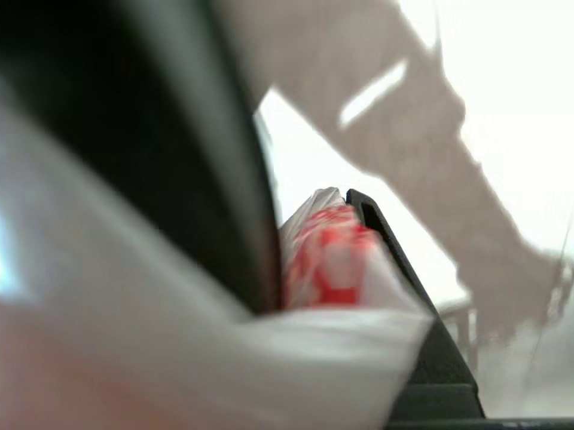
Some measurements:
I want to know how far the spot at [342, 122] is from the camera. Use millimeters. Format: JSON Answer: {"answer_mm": 344}
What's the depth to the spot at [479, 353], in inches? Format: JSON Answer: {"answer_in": 24.8}
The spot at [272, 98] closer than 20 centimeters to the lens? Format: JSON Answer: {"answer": false}
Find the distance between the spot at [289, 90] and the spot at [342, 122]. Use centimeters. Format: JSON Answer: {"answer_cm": 5.5}
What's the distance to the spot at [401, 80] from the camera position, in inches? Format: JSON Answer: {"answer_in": 12.6}
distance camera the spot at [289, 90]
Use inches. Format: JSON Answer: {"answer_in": 13.0}
